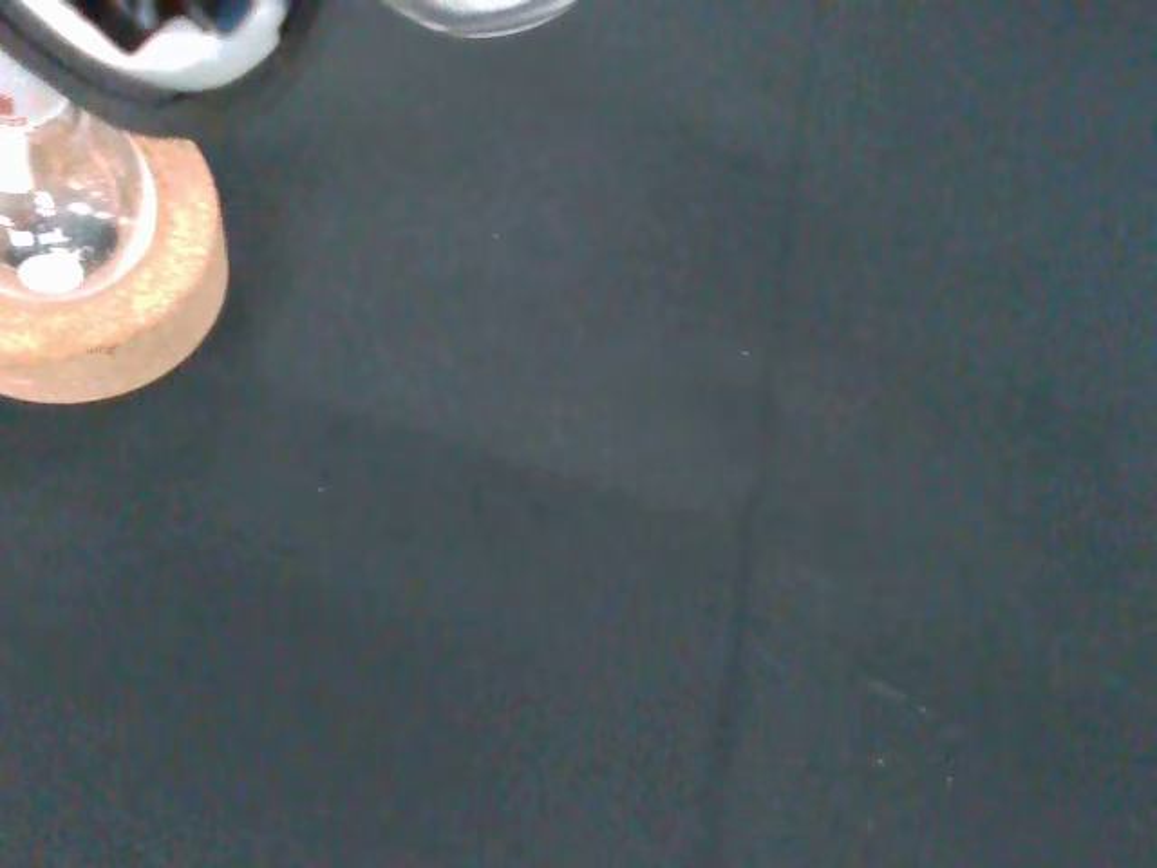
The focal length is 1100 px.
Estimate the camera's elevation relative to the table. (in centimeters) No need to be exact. ~28 centimetres
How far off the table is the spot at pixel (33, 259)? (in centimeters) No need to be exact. ~3 centimetres
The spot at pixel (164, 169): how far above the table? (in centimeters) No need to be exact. ~3 centimetres
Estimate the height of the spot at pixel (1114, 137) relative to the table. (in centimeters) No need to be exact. ~0 centimetres
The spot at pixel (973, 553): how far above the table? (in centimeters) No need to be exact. ~0 centimetres
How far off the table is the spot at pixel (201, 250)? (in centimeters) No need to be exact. ~3 centimetres
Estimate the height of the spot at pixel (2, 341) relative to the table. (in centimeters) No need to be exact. ~3 centimetres
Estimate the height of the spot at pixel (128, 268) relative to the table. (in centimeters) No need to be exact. ~3 centimetres
